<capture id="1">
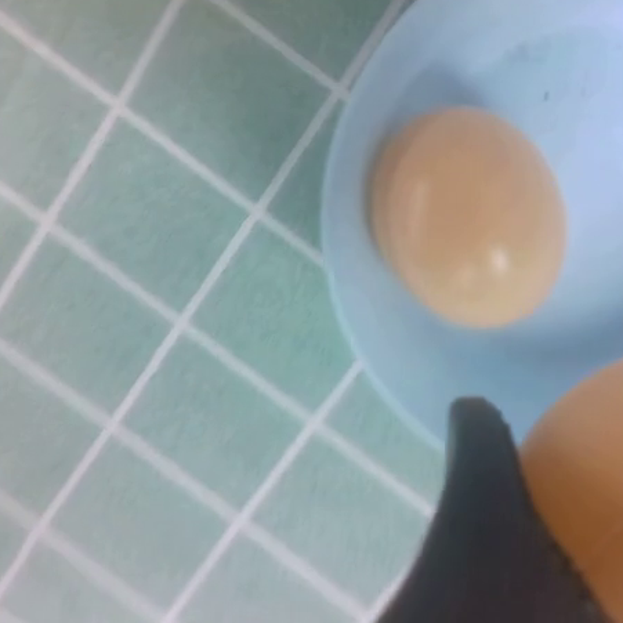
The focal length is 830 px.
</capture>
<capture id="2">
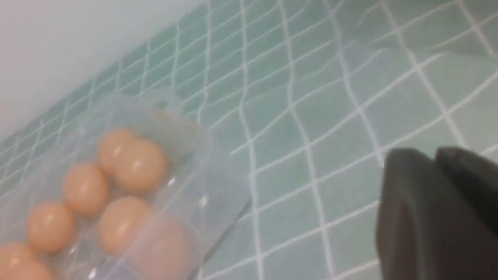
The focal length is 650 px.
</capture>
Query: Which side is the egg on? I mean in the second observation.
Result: left
